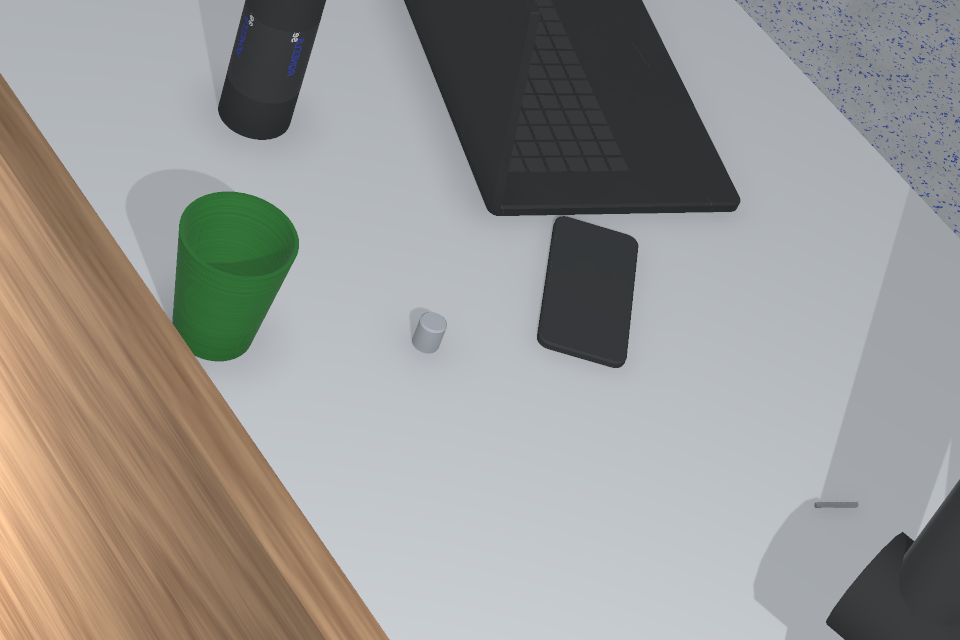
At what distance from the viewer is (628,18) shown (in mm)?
1983

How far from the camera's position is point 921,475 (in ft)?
5.601

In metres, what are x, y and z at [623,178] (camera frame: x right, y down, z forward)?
(0.120, -0.119, 1.830)

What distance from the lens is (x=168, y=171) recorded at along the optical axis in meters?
1.703

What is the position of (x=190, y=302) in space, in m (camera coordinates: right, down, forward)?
(-0.205, -0.012, 1.542)

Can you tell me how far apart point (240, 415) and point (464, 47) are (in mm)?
394

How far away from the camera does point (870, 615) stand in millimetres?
1312

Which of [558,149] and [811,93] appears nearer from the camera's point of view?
[558,149]

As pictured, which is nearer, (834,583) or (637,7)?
(834,583)

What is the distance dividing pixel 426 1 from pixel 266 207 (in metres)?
0.370

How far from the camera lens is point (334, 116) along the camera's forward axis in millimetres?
1800

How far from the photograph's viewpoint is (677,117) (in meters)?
1.905

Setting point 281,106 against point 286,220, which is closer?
point 286,220

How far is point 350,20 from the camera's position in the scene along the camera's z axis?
6.202ft

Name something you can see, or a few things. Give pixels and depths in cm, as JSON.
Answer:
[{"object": "cylinder", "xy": [429, 332], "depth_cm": 163.0}]

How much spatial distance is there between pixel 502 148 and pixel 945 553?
573 millimetres

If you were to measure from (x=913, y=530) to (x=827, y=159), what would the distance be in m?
0.413

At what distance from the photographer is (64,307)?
2.657 ft
